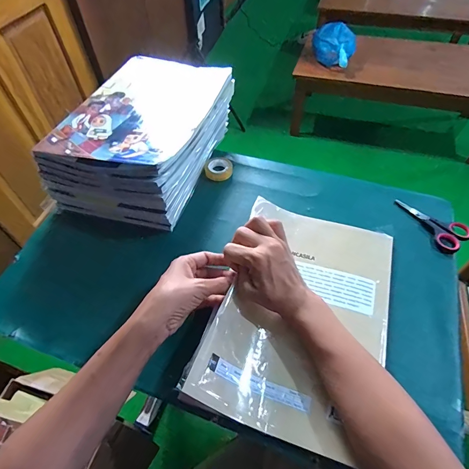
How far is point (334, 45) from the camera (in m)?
1.385
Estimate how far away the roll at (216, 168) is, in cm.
57.4
